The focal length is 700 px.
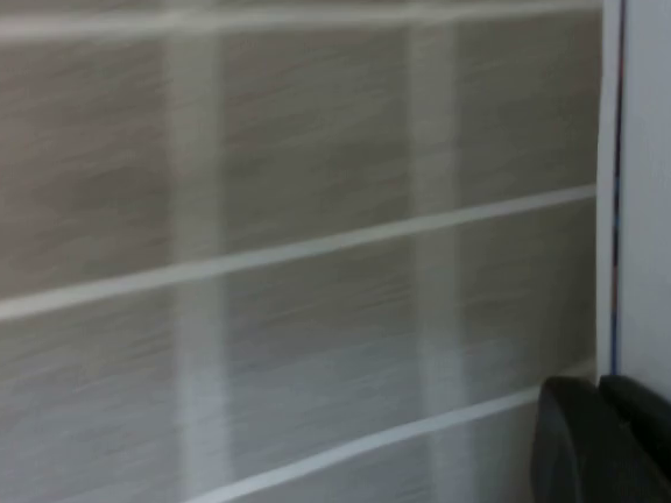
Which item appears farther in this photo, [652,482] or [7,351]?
[7,351]

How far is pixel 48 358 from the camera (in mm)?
119

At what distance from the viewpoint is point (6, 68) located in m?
0.12

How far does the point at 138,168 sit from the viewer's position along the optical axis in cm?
12.6

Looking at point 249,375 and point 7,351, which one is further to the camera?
point 249,375

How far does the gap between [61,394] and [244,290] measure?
0.04 metres

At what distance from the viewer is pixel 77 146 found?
0.12 metres

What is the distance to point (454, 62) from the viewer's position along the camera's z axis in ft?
0.53

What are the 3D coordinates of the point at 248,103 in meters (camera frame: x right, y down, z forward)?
(-0.017, -0.029, 0.136)

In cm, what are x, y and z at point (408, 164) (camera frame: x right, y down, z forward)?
(1.6, -1.9, 15.5)

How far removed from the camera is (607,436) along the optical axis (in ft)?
0.30

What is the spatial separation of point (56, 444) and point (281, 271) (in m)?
0.05

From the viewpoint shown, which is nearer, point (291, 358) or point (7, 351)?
point (7, 351)

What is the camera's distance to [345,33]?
0.481ft

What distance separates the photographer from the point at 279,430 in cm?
14.0

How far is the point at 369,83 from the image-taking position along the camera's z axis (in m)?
0.15

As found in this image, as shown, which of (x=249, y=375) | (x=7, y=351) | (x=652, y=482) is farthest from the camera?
(x=249, y=375)

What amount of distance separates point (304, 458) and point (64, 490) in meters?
0.05

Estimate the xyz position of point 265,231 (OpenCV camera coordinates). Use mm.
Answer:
(-14, -4, 139)

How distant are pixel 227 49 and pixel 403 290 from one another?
0.06 meters

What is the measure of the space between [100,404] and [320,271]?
4.9cm

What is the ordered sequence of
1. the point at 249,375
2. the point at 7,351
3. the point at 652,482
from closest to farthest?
the point at 652,482, the point at 7,351, the point at 249,375
